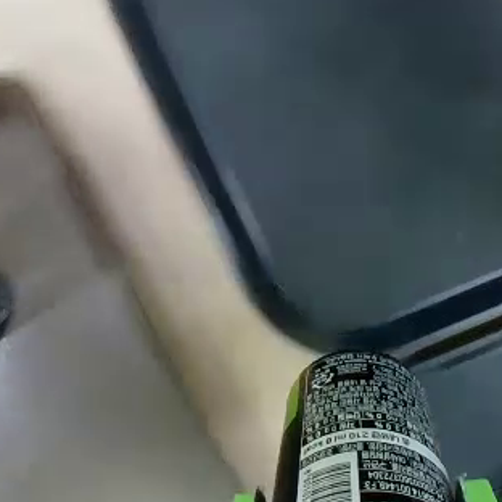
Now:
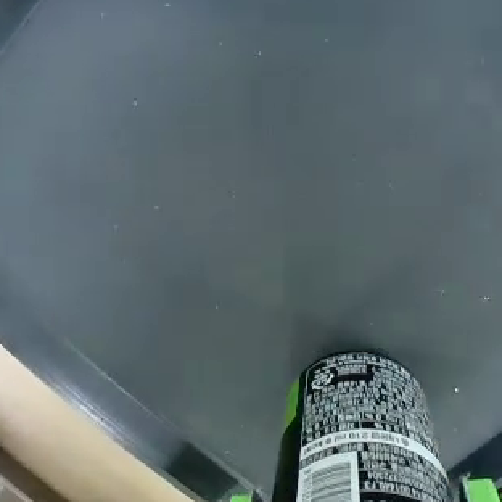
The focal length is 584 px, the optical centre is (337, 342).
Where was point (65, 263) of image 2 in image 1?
[220, 21]
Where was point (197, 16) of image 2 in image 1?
out of view
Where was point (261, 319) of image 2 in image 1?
[348, 117]
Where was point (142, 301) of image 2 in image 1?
[266, 70]
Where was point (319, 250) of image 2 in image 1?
[410, 84]
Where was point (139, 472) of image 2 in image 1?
[178, 219]
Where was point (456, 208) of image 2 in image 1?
out of view
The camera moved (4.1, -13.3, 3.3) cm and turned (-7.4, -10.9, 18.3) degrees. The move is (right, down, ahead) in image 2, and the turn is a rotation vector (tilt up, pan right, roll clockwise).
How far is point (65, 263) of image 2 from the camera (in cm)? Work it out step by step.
Same point in image 1: (220, 21)
Lens distortion: too large to triangulate
Depth by eye ≈ 19.9 cm
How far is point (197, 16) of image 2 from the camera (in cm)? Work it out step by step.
Same point in image 1: out of view, so can't triangulate
Depth by eye ≈ 16.2 cm
